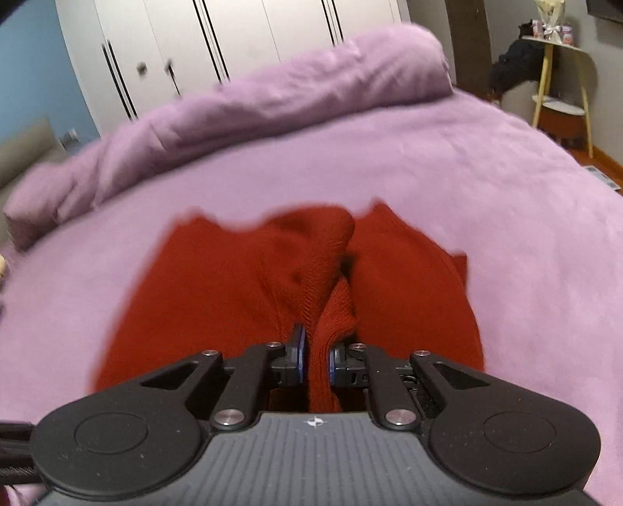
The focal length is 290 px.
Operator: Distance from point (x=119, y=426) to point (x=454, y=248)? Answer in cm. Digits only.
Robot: 25.2
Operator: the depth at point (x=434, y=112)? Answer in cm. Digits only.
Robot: 49.7
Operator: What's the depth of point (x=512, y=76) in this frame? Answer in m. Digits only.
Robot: 1.272
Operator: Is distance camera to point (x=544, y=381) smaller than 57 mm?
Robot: no
